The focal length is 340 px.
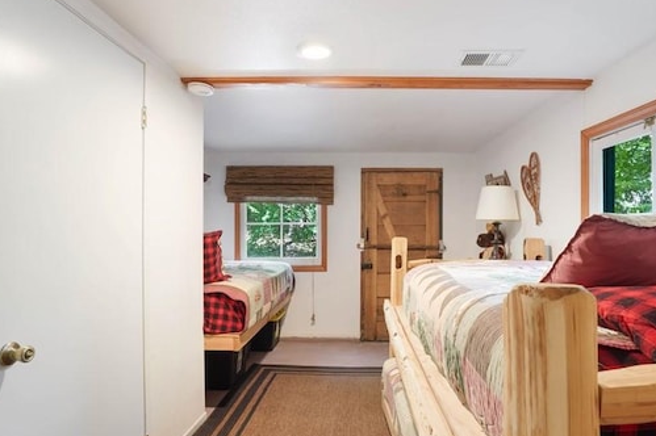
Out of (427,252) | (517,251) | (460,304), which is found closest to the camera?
(460,304)

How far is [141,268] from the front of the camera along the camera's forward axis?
5.56 ft

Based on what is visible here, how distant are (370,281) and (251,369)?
1.62m

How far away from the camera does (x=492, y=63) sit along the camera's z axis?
169 cm

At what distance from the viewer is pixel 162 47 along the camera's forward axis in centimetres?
173

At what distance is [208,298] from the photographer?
2.46 m

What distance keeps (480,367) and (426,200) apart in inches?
134

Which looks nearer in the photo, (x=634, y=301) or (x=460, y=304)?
(x=634, y=301)

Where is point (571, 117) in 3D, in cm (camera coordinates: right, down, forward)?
(154, -63, 199)

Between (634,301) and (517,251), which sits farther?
(517,251)

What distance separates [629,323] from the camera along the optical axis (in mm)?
521

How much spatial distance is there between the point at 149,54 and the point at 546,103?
2.47 meters

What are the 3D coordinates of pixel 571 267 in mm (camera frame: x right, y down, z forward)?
(584, 118, 756)

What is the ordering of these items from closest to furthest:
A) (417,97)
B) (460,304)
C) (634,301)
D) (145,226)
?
(634,301) → (460,304) → (145,226) → (417,97)

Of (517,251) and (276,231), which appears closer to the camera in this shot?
(517,251)

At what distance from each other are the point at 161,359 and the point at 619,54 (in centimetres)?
274

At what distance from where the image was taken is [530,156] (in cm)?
248

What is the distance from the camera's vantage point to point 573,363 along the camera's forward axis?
1.21 ft

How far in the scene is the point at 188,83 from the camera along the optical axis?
2.03 m

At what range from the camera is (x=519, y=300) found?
38 cm

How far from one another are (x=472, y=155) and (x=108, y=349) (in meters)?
3.88

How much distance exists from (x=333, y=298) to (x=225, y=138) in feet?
7.14

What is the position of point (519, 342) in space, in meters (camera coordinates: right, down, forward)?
(0.23, 0.15, 0.39)
